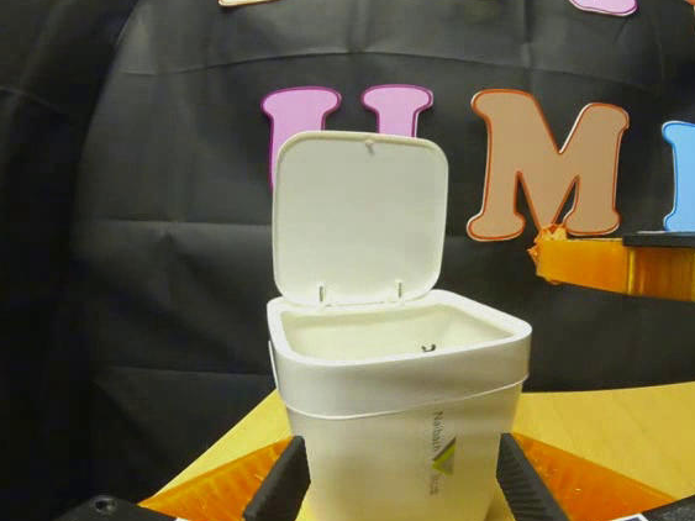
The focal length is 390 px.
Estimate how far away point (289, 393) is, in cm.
23.1
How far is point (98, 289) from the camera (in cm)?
63.5
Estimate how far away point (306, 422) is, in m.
0.23
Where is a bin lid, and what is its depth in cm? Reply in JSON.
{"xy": [358, 179], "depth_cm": 38.6}
